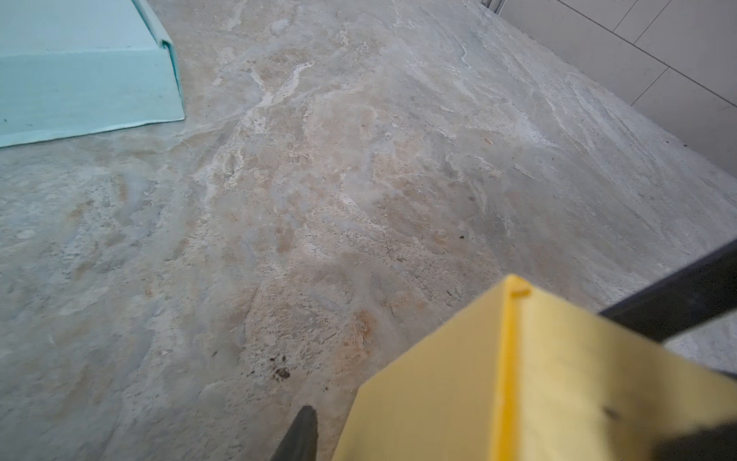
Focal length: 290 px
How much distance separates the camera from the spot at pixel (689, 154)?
41.5 centimeters or so.
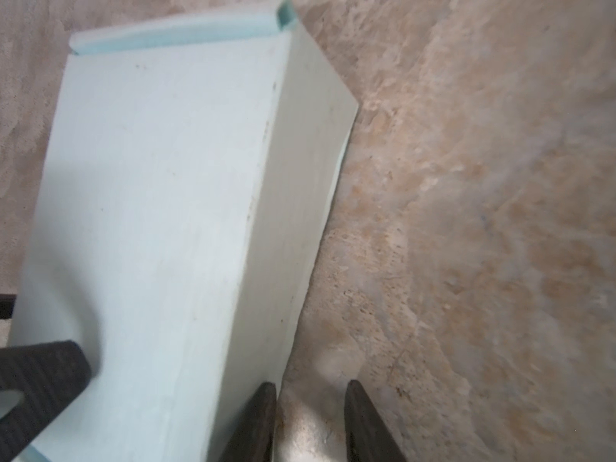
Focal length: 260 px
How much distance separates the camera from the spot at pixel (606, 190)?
7.8 centimeters or so.
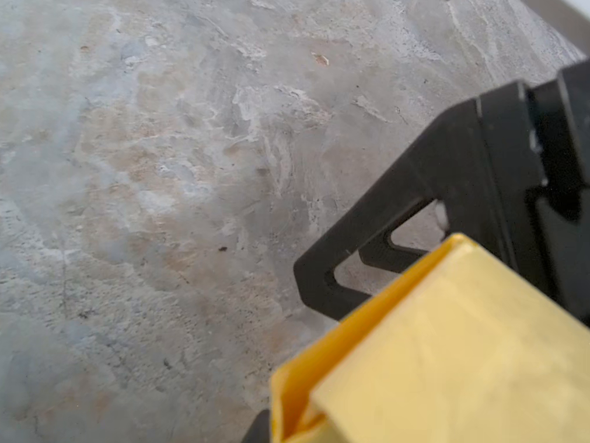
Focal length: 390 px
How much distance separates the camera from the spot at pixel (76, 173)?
17.0 centimeters or so.
